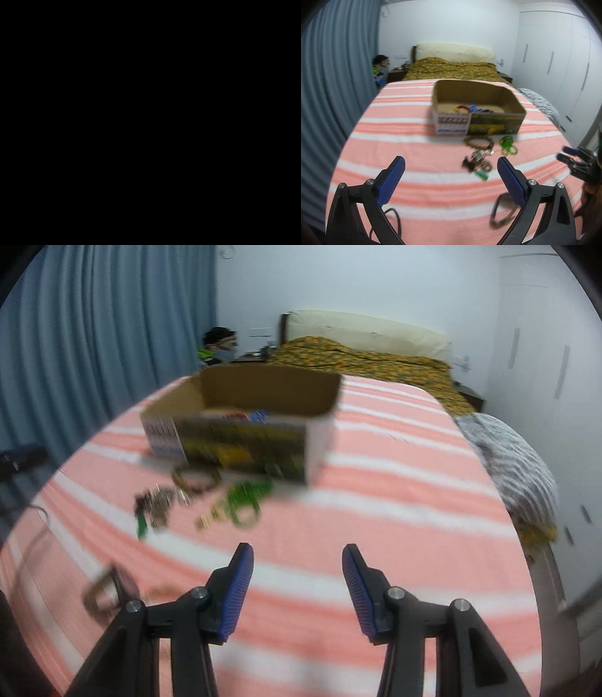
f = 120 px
Question: Could you work out the distance between the striped cloth at [413, 132] and the point at [382, 70]?
1: 85.2 inches
2: 161.6 inches
Answer: 1

Question: What is the depth value of the point at [506, 63]?
1: 714.7 inches
2: 183.9 inches
3: 362.6 inches
4: 93.3 inches
Answer: 4

Question: camera to the striped cloth at [413, 132] distance pls
1: 27.2 inches
2: 6.2 inches
3: 12.9 inches
Answer: 3

Question: Checking: how far is the open cardboard box at [489, 124] from my camera right now?
1: 12.3 inches
2: 18.6 inches
3: 28.1 inches
4: 8.1 inches
Answer: 1

Question: is the point at [469, 27] more distant from the lens than the point at [397, 125]
1: Yes
2: No
Answer: 1

Question: Next, the distance between the point at [449, 129] and the open cardboard box at [489, 124].
1: 2.1 inches
2: 4.4 inches
3: 1.0 inches
Answer: 2

Question: Depth comparison between the point at [400, 62] and the point at [401, 118]: which is farther?
1: the point at [401, 118]
2: the point at [400, 62]
Answer: 2

